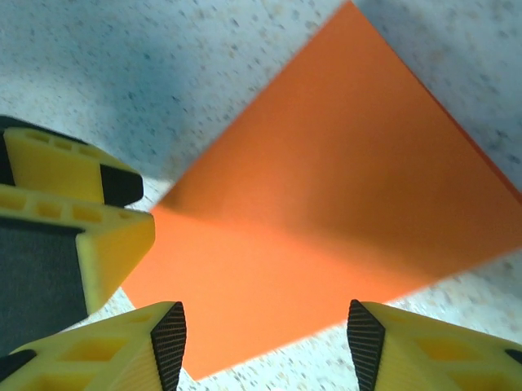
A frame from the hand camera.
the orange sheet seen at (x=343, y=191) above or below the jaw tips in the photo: above
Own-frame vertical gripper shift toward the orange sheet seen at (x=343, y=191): up
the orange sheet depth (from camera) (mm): 118
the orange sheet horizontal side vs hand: right
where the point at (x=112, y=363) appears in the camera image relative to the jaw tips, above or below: below
